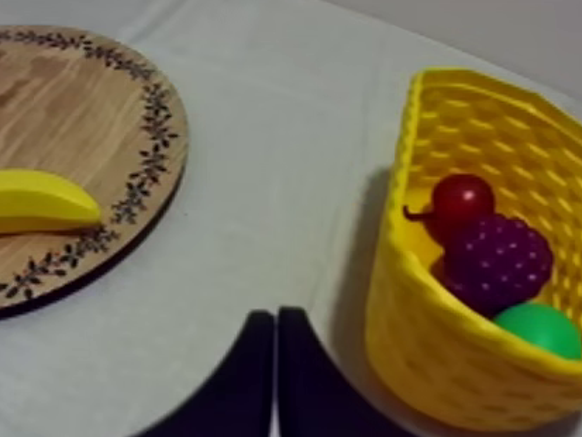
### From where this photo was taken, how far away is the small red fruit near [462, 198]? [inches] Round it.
14

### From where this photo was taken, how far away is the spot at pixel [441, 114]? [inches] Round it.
14

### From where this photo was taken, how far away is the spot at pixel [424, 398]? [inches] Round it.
10

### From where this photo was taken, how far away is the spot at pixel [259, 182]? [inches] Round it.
15

